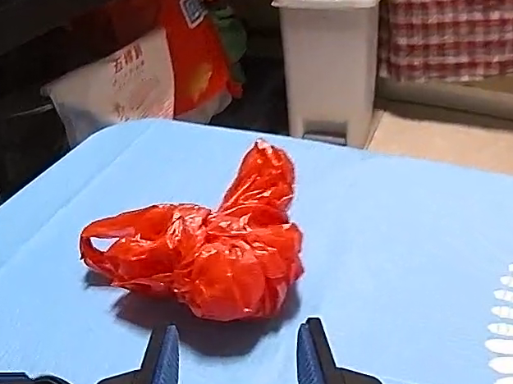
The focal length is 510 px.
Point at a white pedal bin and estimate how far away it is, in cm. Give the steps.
Position in the image: (331, 55)
Opposite edges: (283, 52), (377, 62)
Apparent size = √((377 - 283)² + (62 - 52)²) = 95 px
True size ≈ 18.1 cm
Depth = focal length · true size / apparent size = 510 · 18.1 / 95 = 97.2 cm
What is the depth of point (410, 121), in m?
1.124
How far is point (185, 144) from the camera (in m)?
0.463
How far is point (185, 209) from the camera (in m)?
0.272
